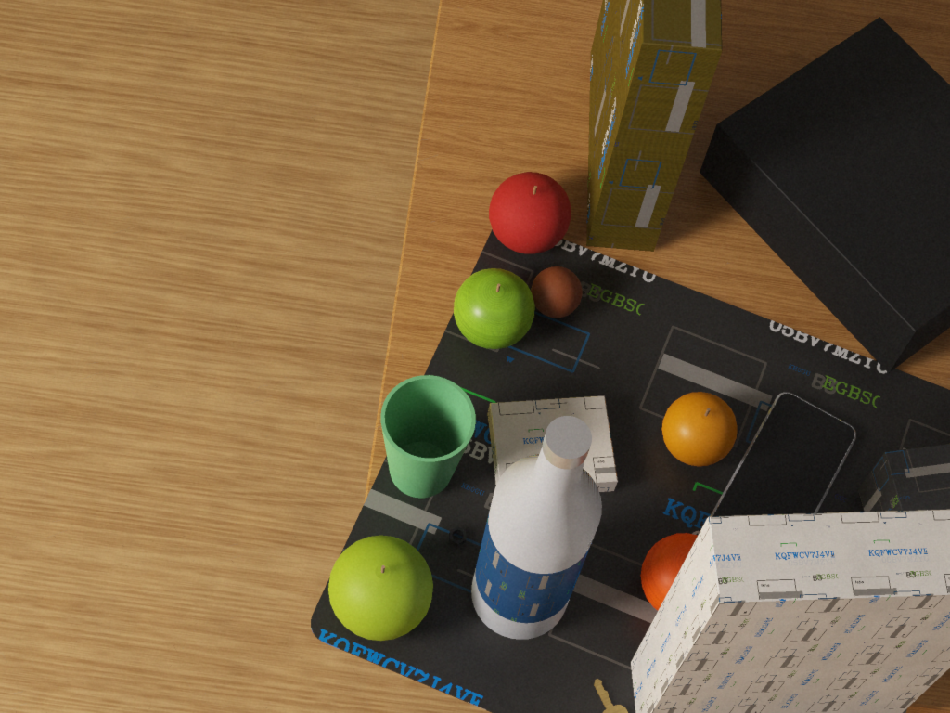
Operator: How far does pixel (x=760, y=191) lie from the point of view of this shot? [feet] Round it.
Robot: 5 ft.
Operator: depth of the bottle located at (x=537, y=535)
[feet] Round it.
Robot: 4 ft.
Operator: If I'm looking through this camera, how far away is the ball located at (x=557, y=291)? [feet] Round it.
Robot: 5 ft.
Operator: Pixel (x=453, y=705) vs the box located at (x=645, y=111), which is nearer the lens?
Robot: The box located at (x=645, y=111).
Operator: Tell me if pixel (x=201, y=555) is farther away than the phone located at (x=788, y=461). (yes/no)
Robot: Yes.
